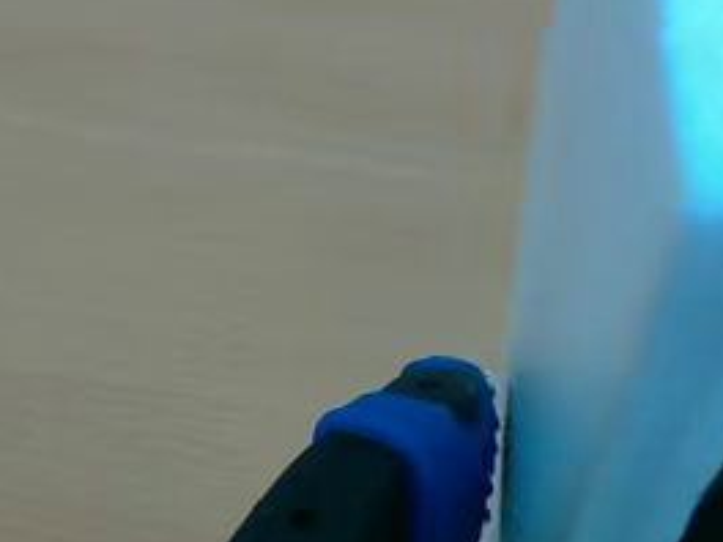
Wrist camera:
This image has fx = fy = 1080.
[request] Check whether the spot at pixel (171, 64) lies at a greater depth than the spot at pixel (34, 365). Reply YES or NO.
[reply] YES
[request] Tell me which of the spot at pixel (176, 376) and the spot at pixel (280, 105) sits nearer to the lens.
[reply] the spot at pixel (176, 376)
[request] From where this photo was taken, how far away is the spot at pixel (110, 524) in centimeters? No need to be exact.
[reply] roughly 20 centimeters
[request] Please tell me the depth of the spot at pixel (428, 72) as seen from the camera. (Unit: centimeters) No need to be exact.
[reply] roughly 26 centimeters
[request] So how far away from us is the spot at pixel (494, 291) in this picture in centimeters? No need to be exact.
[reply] roughly 22 centimeters
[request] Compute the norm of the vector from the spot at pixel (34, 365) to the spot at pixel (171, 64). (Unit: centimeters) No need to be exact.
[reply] roughly 9 centimeters
